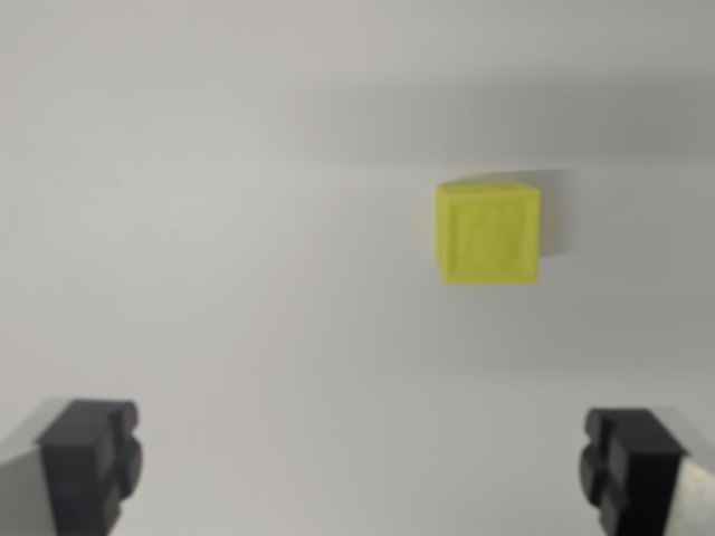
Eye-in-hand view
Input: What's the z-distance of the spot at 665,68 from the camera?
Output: 35 cm
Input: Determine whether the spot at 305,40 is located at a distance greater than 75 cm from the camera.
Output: No
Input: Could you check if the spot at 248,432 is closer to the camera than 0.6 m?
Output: Yes
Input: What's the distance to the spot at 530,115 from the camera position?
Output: 36 cm
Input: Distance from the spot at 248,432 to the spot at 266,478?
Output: 4 cm
